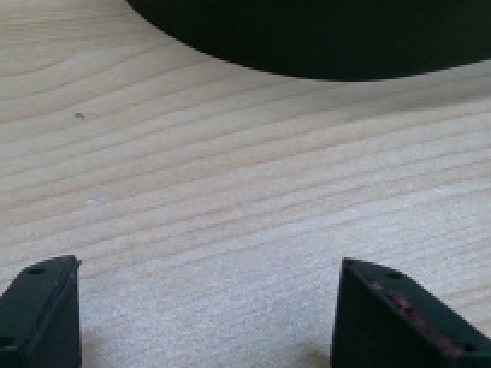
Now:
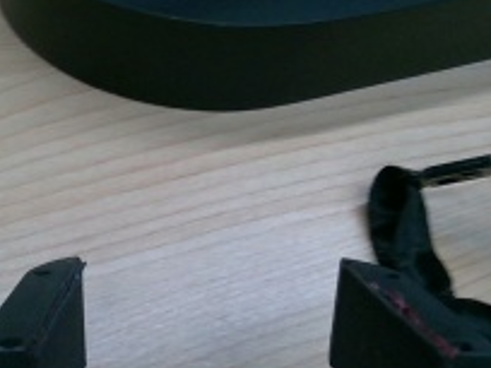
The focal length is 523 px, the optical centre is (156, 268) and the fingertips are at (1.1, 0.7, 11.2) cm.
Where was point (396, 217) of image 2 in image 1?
out of view
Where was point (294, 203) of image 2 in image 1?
[442, 177]
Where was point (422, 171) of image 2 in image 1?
out of view
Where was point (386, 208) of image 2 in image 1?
out of view
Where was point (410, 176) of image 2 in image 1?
out of view
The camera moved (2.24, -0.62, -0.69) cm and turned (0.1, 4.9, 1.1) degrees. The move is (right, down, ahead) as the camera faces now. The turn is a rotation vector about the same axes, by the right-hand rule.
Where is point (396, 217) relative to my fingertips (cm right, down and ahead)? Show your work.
Match in image 1: out of view, so can't triangulate
Estimated depth ≈ 13.8 cm
Right of the camera = (x - centre x) * depth / focal length = (396 - 156) * 13.8 / 523 = 6.3 cm
Down from the camera = (y - centre y) * depth / focal length = (217 - 268) * 13.8 / 523 = -1.3 cm
Offset = (right, down, depth) - fingertips = (6.3, -1.3, 13.8) - (1.1, 0.7, 11.2) = (5.2, -2.0, 2.6) cm
Would closing now pinch that exact spot? no
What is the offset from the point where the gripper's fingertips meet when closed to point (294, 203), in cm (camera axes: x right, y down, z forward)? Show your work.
Match in image 1: (442, 177)
Lens distortion: small
Without the rotation = (442, 177) rotated by (-0.1, -4.9, -1.1) degrees = (385, 177)
Parallax in x = 385 - 294 = 91 px
Pixels from centre = 385 - 156 = 229 px
Depth = (focal length * move right - pixels from centre * move ahead) / parallax = (523 * 2.24 - 229 * (-0.69)) / 91 = (1171.52 - (-158.01)) / 91 = 1329.53 / 91 = 14.6 cm
Right of the camera = (x - centre x) * depth / focal length = (294 - 156) * 14.6 / 523 = 3.9 cm
Down from the camera = (y - centre y) * depth / focal length = (203 - 268) * 14.6 / 523 = -1.8 cm
Offset = (right, down, depth) - fingertips = (3.9, -1.8, 14.6) - (1.1, 0.7, 11.2) = (2.8, -2.5, 3.4) cm
Would closing now pinch that exact spot? no
